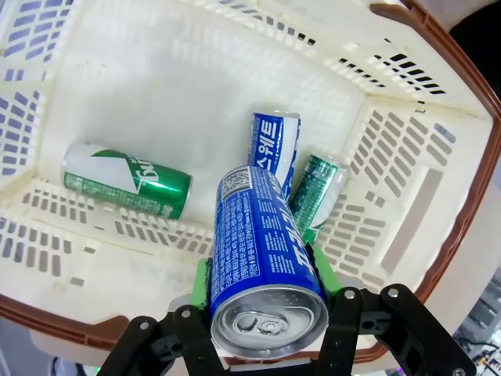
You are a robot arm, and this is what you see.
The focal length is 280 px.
### how wide would u say the held can located at (263, 244) is
(1) 46 mm (2) 27 mm
1

### In this picture, how far from the camera is the held can located at (263, 244)?
(1) 248 mm (2) 128 mm
2

